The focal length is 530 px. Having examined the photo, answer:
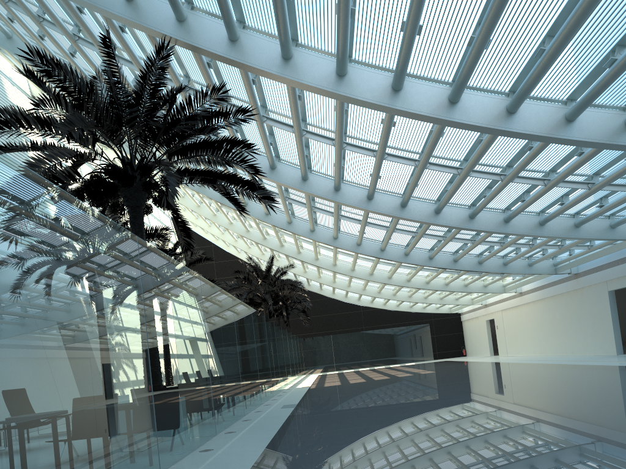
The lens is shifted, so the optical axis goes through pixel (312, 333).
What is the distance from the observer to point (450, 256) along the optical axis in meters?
20.8

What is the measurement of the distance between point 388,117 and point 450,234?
7.86 meters

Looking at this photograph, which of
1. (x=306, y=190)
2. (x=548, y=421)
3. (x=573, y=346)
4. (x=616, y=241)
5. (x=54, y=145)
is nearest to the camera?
(x=548, y=421)

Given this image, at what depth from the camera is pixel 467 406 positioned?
912 centimetres

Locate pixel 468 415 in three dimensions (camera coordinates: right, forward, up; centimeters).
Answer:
(233, 797, -123)

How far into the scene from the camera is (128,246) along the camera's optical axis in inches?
223

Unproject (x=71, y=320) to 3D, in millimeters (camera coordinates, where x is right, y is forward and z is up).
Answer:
(-1905, 4209, 105)

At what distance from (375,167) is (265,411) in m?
6.20

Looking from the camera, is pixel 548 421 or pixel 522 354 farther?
pixel 522 354

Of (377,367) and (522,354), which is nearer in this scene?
(522,354)

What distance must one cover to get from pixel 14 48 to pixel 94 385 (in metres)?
15.6

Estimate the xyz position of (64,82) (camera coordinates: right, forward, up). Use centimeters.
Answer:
(-386, 828, 390)

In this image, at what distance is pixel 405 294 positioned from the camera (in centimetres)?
3295

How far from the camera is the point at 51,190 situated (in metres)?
4.12

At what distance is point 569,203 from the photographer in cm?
1282

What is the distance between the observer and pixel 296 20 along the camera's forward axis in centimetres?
841

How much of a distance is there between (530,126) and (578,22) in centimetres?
240

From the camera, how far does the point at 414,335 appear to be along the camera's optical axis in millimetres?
38070

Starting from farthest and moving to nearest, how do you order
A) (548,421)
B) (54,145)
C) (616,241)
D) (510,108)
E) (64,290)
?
(616,241) > (54,145) > (510,108) > (548,421) > (64,290)

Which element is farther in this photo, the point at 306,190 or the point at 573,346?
the point at 573,346

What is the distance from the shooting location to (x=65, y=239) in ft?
14.0

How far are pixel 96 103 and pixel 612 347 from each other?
1770 centimetres

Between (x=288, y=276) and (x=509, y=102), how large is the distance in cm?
3120
